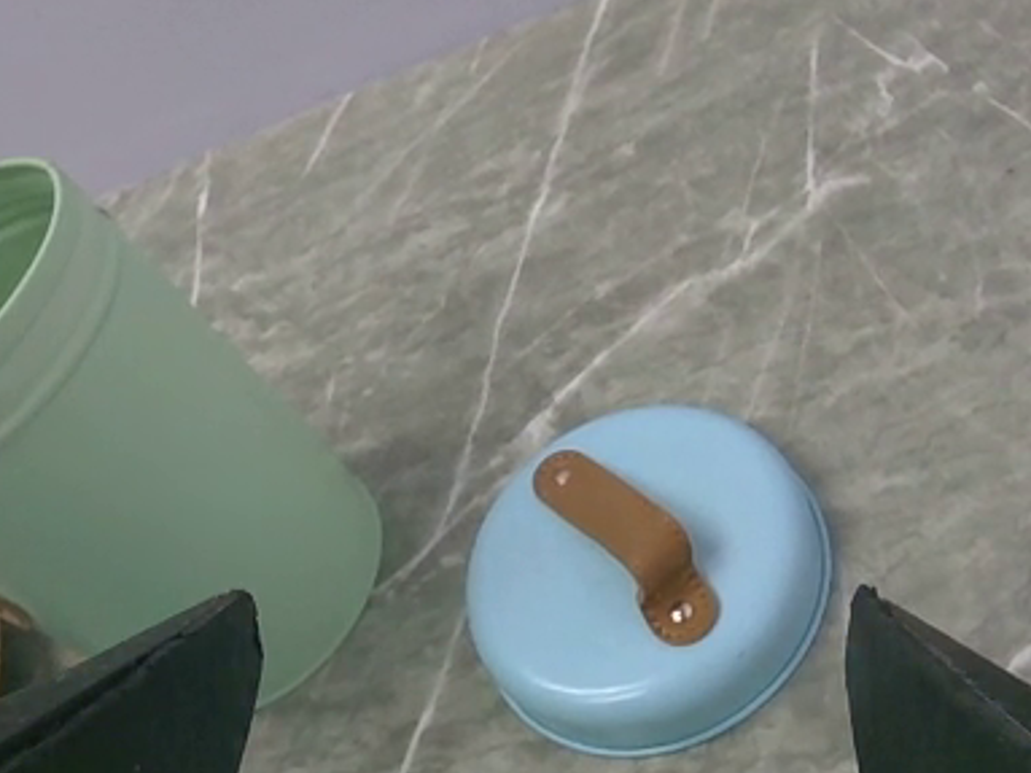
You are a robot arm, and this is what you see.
From this photo, how wide is the blue lid @ (590, 669)? Use a full sentence.
=> The real-world width of the blue lid @ (590, 669) is close to 10 centimetres.
what depth is the blue lid @ (590, 669) at
Use a full sentence.
=> The blue lid @ (590, 669) is at a depth of 29 centimetres.
